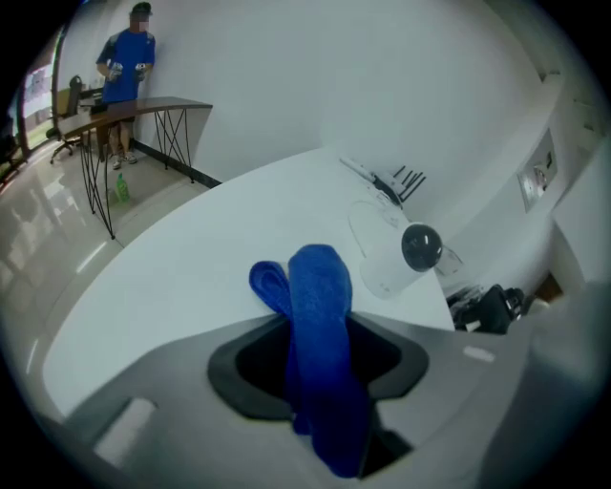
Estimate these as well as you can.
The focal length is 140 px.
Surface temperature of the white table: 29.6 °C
Depth estimate for point (x=411, y=125), please. Reply in plain English. 632 mm, roughly.
Checking: how far is the cloth at (x=319, y=306) from my camera right now? Reply in plain English. The cloth at (x=319, y=306) sits about 95 mm away.
From where this photo was taken, how far away is point (x=330, y=228)? Reply in plain English. It's 253 mm away.
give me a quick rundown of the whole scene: A wide fisheye view looks across a white table in a white-walled room, with a gripper holding something blue and soft in the foreground. A person in a blue shirt and dark cap stands behind a brown table with thin dark legs at the upper left. There's a white object with a shiny black round top on the white table, and some dark items sit off to the right.
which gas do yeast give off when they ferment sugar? Carbon dioxide
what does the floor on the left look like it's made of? Shiny tile or polished stone
please estimate depth for point (x=387, y=182)
Reply in plain English. Roughly 701 mm from the viewpoint.
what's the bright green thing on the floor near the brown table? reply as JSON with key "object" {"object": "bottle"}
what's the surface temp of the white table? 29.6 °C
